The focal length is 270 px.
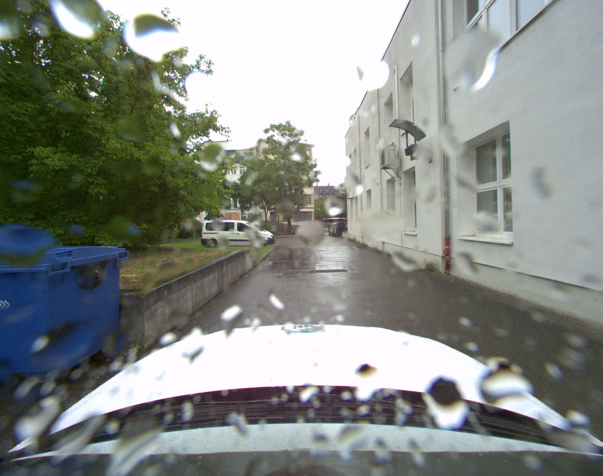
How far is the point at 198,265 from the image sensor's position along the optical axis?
18.1 feet

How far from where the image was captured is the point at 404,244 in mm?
10040

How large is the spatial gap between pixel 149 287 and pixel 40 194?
5346 mm

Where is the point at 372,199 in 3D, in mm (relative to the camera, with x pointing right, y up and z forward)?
(3897, 2132, 14609)

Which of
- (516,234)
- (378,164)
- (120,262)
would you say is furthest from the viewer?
(378,164)

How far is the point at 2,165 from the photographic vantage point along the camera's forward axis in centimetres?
565

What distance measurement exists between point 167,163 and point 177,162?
1111 millimetres

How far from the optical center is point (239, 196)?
3254cm

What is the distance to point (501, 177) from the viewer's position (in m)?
5.76

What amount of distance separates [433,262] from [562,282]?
3.72 metres

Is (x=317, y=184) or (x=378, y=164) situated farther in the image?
(x=317, y=184)

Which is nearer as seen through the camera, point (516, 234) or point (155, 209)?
point (516, 234)

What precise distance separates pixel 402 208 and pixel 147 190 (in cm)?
878

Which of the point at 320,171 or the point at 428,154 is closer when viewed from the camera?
the point at 428,154

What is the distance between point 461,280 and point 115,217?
9.14 metres

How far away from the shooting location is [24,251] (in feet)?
7.79

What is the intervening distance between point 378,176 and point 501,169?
7.25 m

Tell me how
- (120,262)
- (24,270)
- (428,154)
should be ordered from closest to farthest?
(24,270) → (120,262) → (428,154)

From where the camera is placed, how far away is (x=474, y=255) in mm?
6156

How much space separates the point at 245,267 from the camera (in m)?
8.55

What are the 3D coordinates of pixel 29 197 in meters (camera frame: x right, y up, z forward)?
(-5.97, 0.87, 5.76)

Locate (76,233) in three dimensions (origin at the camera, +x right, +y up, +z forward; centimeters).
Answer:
(-524, 10, 616)

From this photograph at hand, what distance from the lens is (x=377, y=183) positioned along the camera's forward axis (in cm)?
1295
